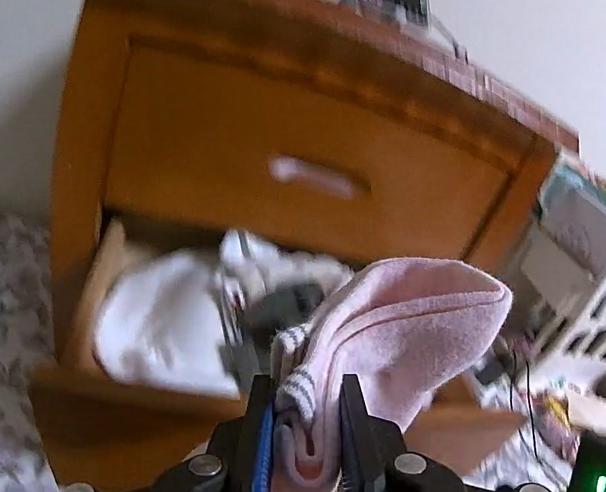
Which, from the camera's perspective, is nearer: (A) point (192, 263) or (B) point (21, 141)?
(A) point (192, 263)

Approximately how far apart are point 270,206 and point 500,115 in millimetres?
239

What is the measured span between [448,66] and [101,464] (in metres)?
0.40

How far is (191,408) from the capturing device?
8.34 inches

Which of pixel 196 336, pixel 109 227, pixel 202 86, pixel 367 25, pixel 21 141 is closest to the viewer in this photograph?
pixel 367 25

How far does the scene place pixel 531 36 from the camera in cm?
66.5

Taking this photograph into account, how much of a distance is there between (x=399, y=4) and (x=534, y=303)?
1.08 metres

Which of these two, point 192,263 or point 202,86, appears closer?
point 202,86

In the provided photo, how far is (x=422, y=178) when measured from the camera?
38.5 cm

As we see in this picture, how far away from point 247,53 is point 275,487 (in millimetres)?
297

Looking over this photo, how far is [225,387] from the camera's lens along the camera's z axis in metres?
0.33

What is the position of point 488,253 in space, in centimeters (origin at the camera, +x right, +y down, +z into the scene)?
(21.2, 0.5, 44.0)

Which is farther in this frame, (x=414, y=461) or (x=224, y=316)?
(x=224, y=316)

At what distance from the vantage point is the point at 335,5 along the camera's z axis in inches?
10.41

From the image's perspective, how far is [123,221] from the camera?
416mm

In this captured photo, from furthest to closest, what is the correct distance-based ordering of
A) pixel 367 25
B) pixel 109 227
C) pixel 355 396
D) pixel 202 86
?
pixel 109 227
pixel 202 86
pixel 367 25
pixel 355 396

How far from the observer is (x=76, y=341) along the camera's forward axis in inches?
10.06

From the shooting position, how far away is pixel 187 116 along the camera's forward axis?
31.8 centimetres

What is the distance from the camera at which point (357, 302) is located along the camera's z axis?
0.12 meters

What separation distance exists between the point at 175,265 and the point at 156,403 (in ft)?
0.70

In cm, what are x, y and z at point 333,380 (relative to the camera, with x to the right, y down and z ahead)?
(0.8, 3.6, 10.7)

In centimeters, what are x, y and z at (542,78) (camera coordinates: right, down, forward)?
(50.4, -36.6, 71.7)

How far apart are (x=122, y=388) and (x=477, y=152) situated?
14.37 inches
